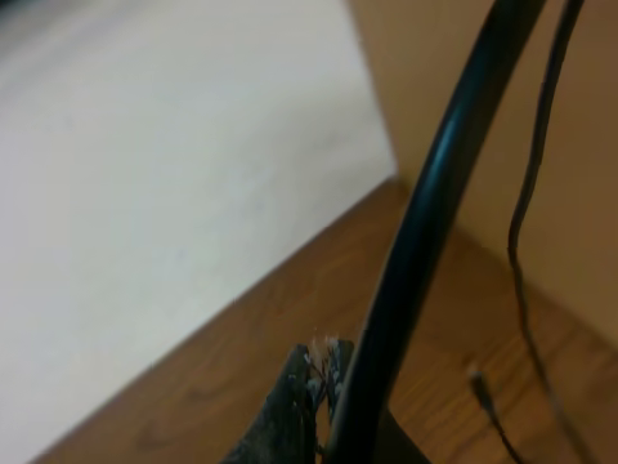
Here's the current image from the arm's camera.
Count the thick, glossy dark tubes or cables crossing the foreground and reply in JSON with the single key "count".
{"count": 1}
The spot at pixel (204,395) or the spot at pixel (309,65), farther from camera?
spot at pixel (204,395)
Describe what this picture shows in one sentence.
A blurry, tilted view shows a thick dark cable or tube crossing in front of a brown wood-like surface, with dark gripper-like parts at the bottom, a thinner dark cord on the right, a small connector-like cable end near the bottom, and white and tan surfaces behind.
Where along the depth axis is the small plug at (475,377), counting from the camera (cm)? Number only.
42.3
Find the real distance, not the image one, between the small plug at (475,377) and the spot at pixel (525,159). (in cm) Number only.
22.7
